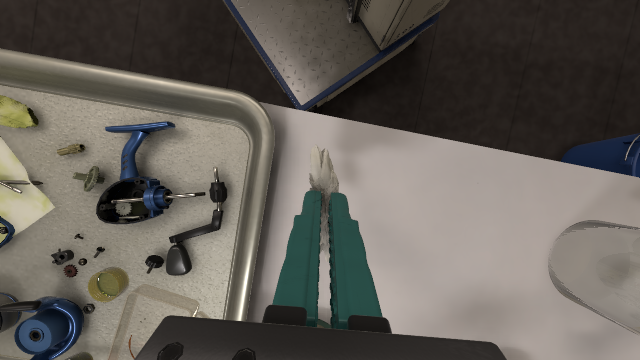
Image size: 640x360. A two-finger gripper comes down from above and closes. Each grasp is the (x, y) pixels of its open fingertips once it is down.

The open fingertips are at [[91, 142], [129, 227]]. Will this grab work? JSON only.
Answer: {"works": false, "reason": "blocked"}

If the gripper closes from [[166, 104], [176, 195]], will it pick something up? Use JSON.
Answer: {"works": false, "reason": "finger_hits_object"}

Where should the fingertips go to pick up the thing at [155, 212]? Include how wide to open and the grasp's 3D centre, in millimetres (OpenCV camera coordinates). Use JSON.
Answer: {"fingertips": [[113, 167], [183, 213]], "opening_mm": 80, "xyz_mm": [-167, 10, 228]}

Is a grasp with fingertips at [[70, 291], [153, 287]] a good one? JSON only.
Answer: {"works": false, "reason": "blocked"}

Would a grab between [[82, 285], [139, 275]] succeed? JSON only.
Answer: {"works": true}

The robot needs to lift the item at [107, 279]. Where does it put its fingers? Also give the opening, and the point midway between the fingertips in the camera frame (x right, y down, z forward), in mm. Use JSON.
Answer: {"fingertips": [[112, 307], [115, 256]], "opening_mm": 53, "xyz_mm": [-206, 102, 235]}

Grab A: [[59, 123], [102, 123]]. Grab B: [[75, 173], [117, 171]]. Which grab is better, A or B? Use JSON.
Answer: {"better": "B", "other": "misses"}

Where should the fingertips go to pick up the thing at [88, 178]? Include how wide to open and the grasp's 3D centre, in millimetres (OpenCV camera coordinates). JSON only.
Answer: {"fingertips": [[79, 204], [118, 154]], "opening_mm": 62, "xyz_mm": [-215, -1, 228]}

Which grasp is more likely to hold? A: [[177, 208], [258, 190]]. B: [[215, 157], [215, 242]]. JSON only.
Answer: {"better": "B", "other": "blocked"}

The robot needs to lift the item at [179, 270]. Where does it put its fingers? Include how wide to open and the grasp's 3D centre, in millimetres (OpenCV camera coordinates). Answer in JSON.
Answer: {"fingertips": [[192, 212], [215, 244]], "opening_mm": 39, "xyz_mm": [-116, 49, 234]}

